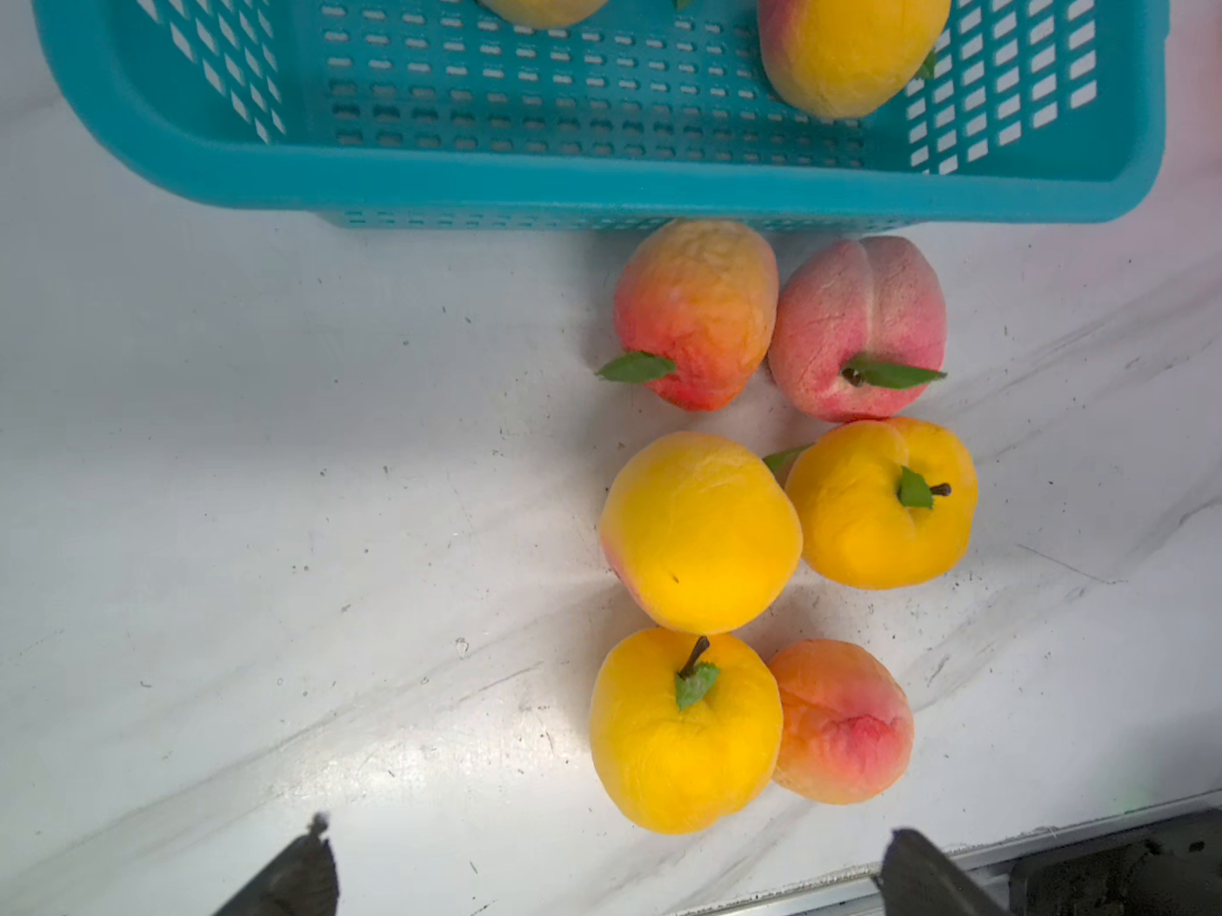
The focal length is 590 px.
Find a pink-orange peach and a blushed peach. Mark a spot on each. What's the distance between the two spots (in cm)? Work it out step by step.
Pink-orange peach: at (848, 723), depth ≈ 23.6 cm
Blushed peach: at (697, 291), depth ≈ 21.0 cm
Difference across the image ≈ 16.6 cm
Depth difference = 23.6 - 21.0 = 2.6 cm
Total distance = sqrt(difference across the image^2 + depth difference^2) = sqrt(16.6^2 + 2.6^2) = 16.8 cm
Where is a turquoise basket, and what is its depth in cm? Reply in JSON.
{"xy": [402, 114], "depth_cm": 23.6}
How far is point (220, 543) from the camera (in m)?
0.227
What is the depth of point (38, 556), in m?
0.211
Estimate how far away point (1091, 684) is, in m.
0.366
